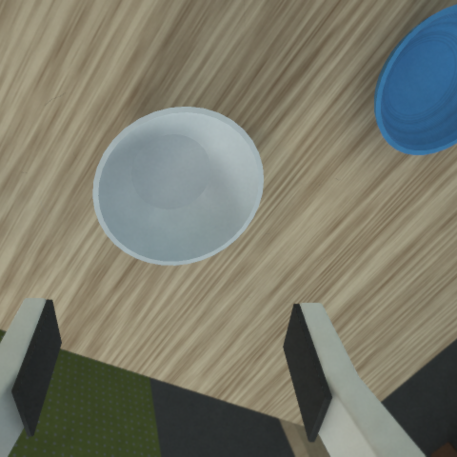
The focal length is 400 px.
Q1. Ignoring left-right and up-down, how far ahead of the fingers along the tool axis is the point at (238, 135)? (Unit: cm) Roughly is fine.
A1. 11 centimetres

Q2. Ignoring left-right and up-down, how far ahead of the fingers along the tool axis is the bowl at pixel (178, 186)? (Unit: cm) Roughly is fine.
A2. 13 centimetres

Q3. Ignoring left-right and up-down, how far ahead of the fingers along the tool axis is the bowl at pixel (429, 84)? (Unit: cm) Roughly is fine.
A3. 16 centimetres

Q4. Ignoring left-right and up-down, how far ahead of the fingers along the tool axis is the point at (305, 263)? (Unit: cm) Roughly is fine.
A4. 14 centimetres

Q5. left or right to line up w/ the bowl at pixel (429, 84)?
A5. Right

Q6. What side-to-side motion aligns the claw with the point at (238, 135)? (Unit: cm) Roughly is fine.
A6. 3 centimetres right

